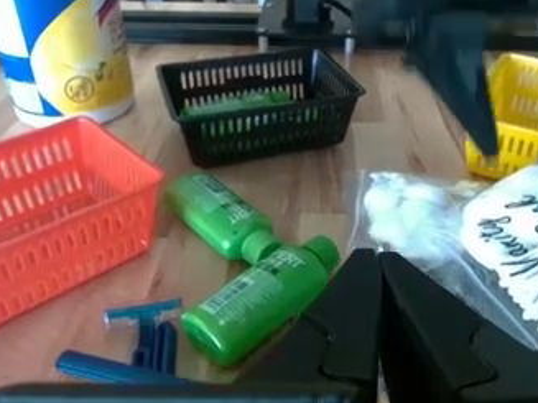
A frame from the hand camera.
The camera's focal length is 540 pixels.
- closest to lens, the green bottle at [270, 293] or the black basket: The green bottle
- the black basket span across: 15 cm
